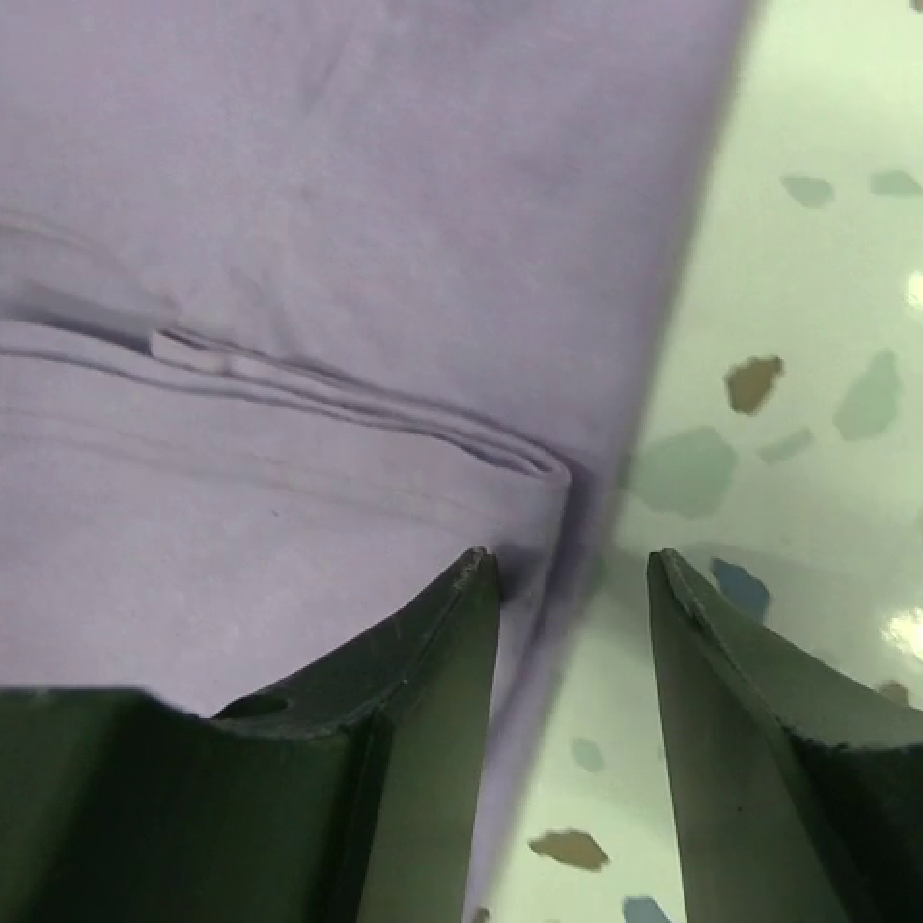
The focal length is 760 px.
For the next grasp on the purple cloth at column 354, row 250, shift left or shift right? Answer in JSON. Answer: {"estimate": "left"}
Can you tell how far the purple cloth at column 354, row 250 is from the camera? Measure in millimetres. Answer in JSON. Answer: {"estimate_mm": 155}
